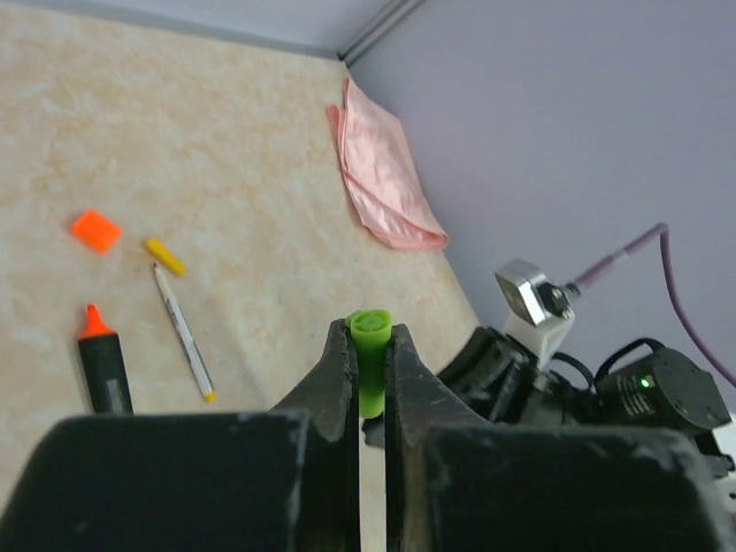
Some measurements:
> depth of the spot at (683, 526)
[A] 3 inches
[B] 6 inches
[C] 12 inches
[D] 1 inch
D
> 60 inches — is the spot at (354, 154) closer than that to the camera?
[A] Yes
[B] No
A
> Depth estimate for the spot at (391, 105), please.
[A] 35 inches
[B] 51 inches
A
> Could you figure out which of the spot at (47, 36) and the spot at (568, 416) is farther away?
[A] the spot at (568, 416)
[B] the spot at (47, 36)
B
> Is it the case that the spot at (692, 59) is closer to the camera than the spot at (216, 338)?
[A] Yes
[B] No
B
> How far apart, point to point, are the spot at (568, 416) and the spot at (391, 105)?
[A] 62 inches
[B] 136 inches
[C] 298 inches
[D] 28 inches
D
